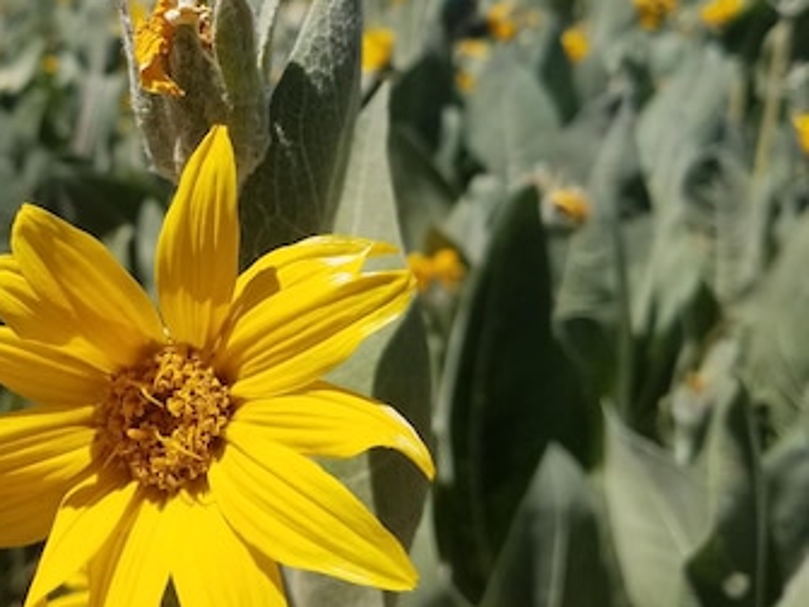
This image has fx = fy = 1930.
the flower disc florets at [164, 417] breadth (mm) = 23
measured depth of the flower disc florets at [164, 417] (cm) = 30.8
